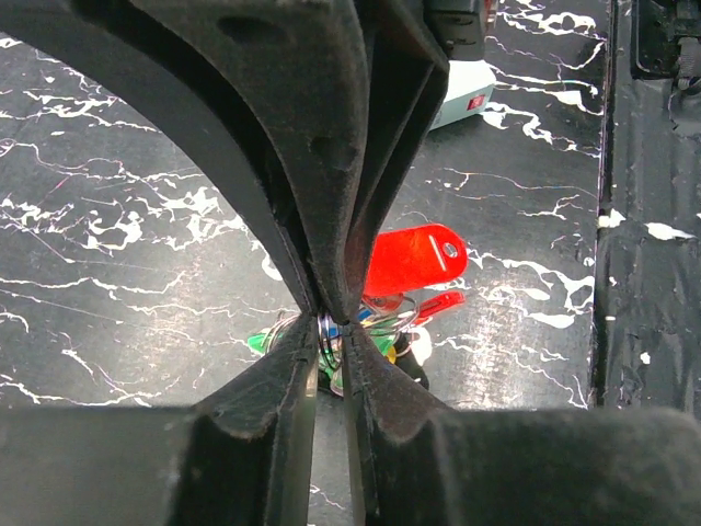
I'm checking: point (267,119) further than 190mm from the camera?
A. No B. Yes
A
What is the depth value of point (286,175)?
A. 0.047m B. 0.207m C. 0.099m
C
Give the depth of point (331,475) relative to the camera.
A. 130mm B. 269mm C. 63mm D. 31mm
B
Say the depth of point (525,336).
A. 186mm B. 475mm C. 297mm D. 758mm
C
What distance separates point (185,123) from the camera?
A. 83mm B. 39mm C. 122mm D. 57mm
A
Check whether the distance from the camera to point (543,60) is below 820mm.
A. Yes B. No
A
